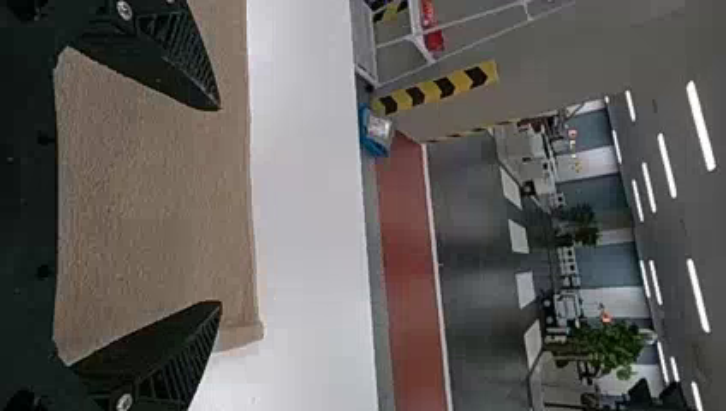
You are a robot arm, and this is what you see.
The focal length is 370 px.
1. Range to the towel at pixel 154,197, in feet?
Approx. 1 foot
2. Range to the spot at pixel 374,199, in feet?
Approx. 8 feet
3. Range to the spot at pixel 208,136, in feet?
Approx. 1 foot
